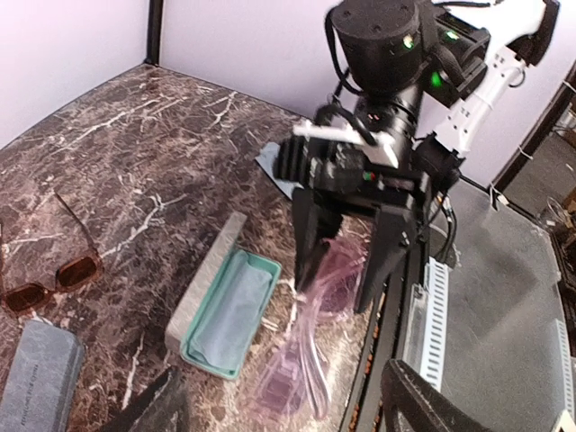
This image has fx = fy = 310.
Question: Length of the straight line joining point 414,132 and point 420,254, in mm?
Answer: 318

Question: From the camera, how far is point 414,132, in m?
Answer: 0.226

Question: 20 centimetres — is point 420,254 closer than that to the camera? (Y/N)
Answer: N

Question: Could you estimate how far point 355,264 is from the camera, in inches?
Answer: 8.3

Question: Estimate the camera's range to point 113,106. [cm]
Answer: 56.2

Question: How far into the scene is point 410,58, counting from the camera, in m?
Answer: 0.171

